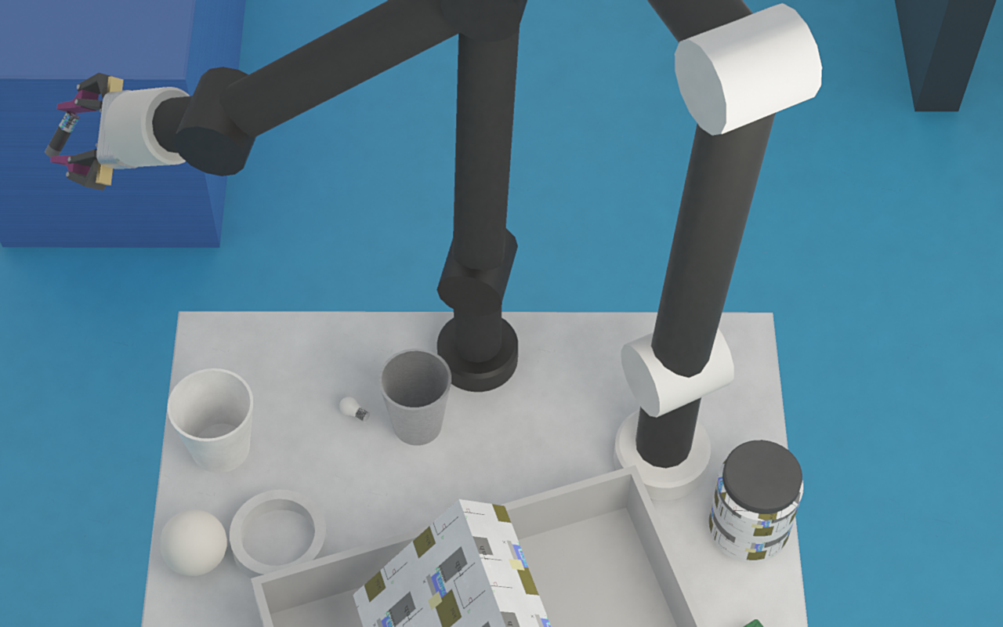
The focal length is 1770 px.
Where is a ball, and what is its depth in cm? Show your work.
Pixel: (193, 542)
Opposite edges: (160, 542), (226, 542)
Span in pixels = 226 − 160 = 66 px
Real span ≈ 6.5 cm
Distance from the camera = focal length × real span ÷ span in pixels = 1770 × 6.5 ÷ 66 = 174.3 cm
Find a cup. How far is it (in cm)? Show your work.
Pixel: (415, 389)
Opposite edges: (402, 440), (420, 349)
Span in pixels = √((420 − 402)² + (440 − 349)²) = 93 px
Real span ≈ 10.1 cm
Distance from the camera = focal length × real span ÷ span in pixels = 1770 × 10.1 ÷ 93 = 192.2 cm
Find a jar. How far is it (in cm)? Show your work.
Pixel: (755, 501)
Opposite edges: (715, 489), (796, 513)
Span in pixels = √((796 − 715)² + (513 − 489)²) = 84 px
Real span ≈ 8.1 cm
Distance from the camera = focal length × real span ÷ span in pixels = 1770 × 8.1 ÷ 84 = 170.7 cm
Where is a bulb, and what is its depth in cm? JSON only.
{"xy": [353, 409], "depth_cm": 189.1}
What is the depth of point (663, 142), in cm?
319.7
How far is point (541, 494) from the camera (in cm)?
176.8
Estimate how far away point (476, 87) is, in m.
1.54
